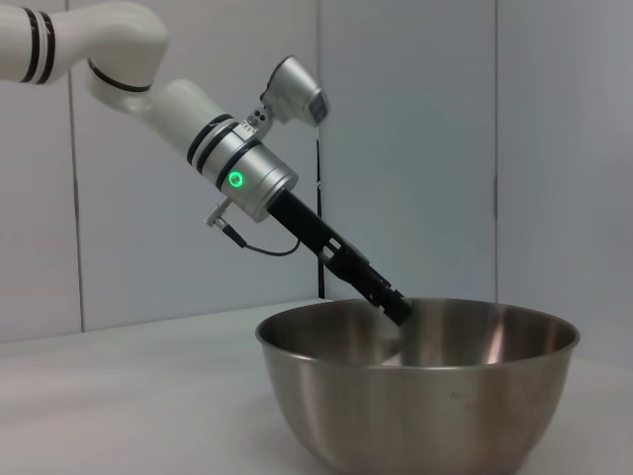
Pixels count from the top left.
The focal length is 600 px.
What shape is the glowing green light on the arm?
It is a small round ring.
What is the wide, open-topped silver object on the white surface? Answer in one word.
Bowl
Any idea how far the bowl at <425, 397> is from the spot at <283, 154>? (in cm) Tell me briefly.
The estimated distance from the spot at <283, 154> to the bowl at <425, 397> is 72.2 cm.
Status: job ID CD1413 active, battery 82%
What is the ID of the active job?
CD1413
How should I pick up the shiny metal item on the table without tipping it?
Hold it firmly by the rim on opposite sides and lift it level.
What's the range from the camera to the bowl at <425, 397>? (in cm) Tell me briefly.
In camera coordinates, the bowl at <425, 397> has a depth of 32.6 cm.
